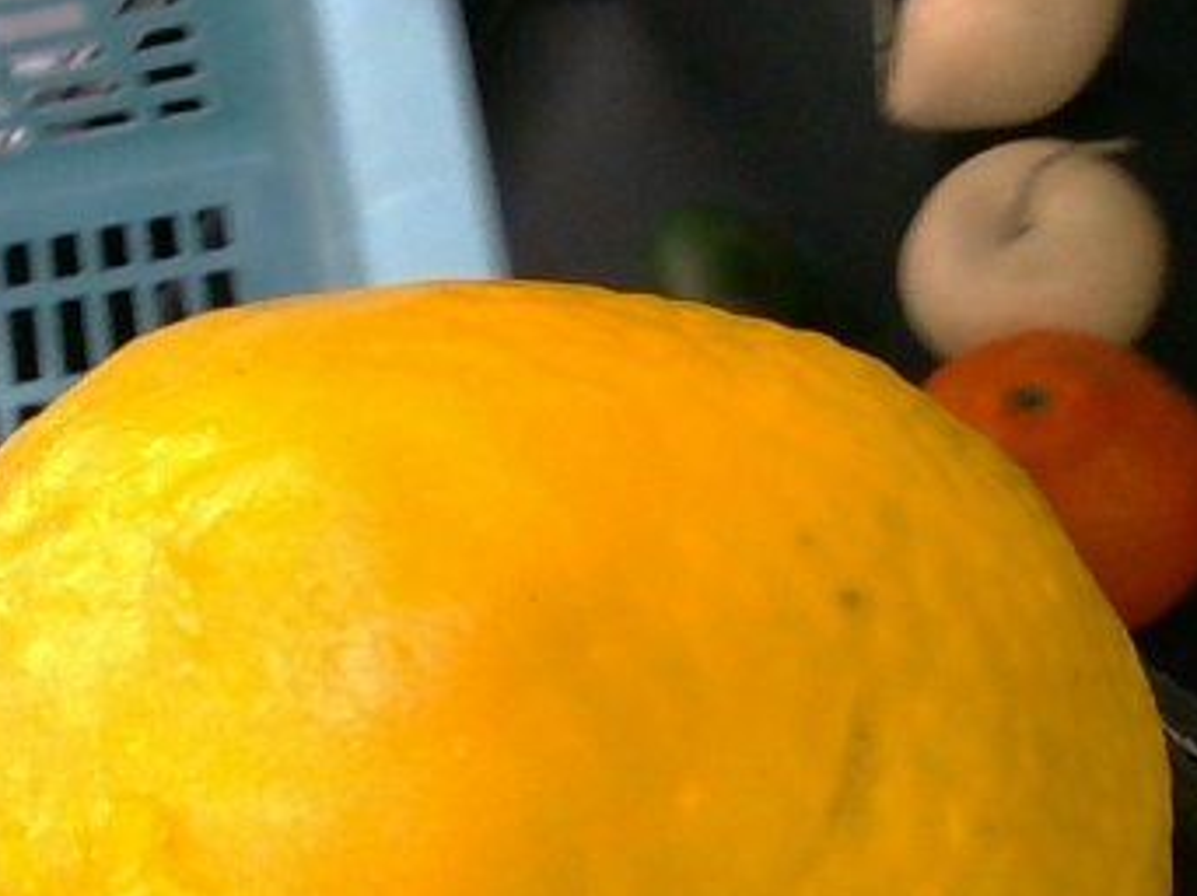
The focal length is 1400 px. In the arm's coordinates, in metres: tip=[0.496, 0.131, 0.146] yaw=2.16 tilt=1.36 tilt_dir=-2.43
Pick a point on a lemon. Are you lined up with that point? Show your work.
Lemon: pixel (467, 747)
Where the gripper would land if lowered vertically: (513, 706)
Gap right in the picture ≈ 0.013 m, after correcting for the viewing angle (in raw pixels, the point is left of the landing spot)
Gap up in the picture ≈ -0.026 m
Picture right, in the arm's axes = (cos(yaw), sin(yaw)) = (cos(2.16), sin(2.16)) = (-0.556, 0.831)
Picture up, in the arm's axes = (-sin(yaw), cos(yaw)) = (-0.831, -0.556)
Move = gap right × picture right + gap up × picture up = 0.013 × (-0.556, 0.831) + (-0.026) × (-0.831, -0.556) = (0.014, 0.025) m
New position = tip + move = (0.496, 0.131) + (0.014, 0.025) = (0.510, 0.156) m
Length of the move = √(0.014² + 0.025²) = 0.029 m
Lined up (within 0.02 m)? 0.029 ≥ 0.02, so no
